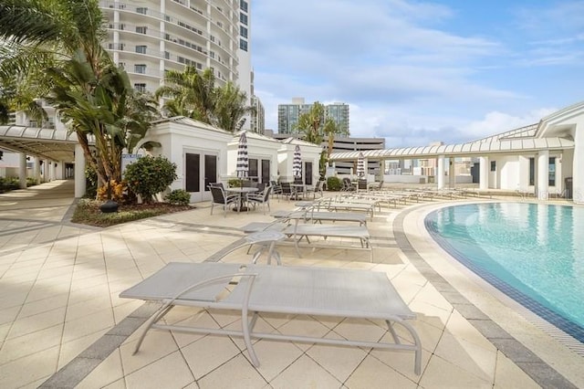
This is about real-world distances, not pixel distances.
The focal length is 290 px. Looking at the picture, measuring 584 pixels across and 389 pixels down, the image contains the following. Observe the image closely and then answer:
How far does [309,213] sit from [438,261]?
292 centimetres

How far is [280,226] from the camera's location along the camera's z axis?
5.30 metres

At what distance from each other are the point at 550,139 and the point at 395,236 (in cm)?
1675

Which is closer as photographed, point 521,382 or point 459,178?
point 521,382

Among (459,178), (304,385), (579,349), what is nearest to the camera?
(304,385)

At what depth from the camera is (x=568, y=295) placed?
13.4 feet

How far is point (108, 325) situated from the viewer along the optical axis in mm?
2699

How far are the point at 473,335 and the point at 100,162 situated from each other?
12.4 metres

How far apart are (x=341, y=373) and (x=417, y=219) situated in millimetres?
8070

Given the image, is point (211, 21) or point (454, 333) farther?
point (211, 21)

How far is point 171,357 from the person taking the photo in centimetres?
222

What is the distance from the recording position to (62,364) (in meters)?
2.15

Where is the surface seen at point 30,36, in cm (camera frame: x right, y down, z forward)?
(-653, -395, 718)

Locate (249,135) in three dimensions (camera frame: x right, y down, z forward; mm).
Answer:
(-2399, -3327, 16250)

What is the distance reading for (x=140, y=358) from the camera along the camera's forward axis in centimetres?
221

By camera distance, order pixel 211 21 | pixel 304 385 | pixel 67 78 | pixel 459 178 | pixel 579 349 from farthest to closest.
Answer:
pixel 211 21 > pixel 459 178 > pixel 67 78 > pixel 579 349 > pixel 304 385

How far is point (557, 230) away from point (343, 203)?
6.24 meters

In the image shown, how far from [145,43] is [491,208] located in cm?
4392

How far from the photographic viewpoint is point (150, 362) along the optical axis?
2.16m

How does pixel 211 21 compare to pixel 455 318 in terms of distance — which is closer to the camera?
pixel 455 318

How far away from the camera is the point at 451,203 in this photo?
1468 cm

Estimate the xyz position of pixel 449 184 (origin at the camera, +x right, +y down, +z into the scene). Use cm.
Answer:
(1342, -82, 2450)

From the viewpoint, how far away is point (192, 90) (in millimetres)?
22047
